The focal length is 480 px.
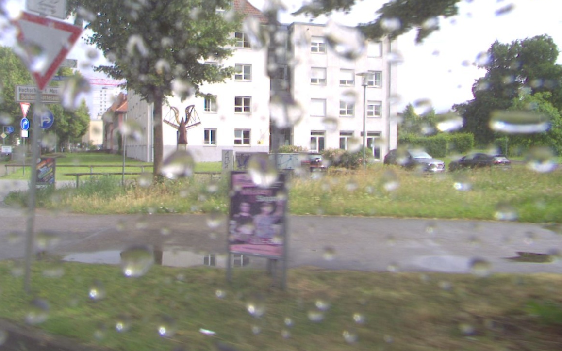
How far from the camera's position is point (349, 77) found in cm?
4460

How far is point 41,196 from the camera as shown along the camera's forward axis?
12.0 meters

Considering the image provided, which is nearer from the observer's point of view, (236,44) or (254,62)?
(236,44)

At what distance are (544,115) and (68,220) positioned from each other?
118ft

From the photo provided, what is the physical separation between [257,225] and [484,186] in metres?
11.3

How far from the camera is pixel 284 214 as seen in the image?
5.10 metres

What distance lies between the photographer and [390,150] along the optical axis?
46592 mm

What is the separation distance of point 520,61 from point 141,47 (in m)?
72.5

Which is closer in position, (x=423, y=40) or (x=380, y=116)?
(x=423, y=40)

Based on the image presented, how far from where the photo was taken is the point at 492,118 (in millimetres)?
70547

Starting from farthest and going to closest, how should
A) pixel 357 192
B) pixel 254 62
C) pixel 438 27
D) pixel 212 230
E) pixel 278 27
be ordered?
pixel 254 62, pixel 357 192, pixel 212 230, pixel 438 27, pixel 278 27

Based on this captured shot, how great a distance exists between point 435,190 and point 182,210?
21.5 feet

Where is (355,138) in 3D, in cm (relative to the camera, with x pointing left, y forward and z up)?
(-668, 4510, 329)

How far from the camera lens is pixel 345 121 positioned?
146 ft

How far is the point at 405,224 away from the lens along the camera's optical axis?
32.3 feet

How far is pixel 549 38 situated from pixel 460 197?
70109mm

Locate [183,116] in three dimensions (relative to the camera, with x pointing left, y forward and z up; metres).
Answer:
(8.11, 38.82, 4.76)

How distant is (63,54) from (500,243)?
7.07 m

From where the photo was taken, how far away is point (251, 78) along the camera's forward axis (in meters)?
41.1

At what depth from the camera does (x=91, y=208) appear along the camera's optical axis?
11.0 metres

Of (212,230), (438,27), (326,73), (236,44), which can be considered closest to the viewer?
(438,27)

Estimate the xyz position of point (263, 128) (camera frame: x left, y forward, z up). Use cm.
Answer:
(160, 4160, 398)

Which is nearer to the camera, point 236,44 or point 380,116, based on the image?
point 236,44
